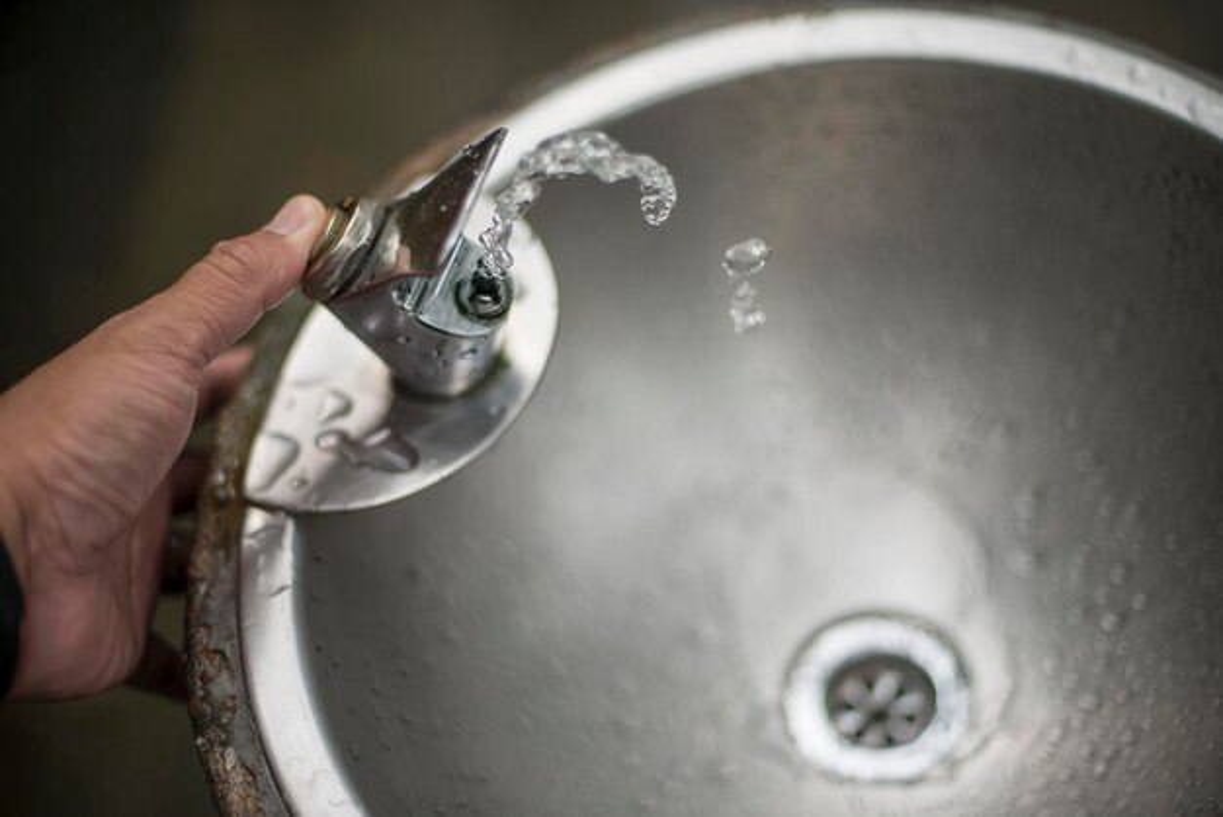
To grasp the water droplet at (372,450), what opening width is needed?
1.3 centimetres.
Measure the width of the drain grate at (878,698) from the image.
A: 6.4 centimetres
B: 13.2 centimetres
A
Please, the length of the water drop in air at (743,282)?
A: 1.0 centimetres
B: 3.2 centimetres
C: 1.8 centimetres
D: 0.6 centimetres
B
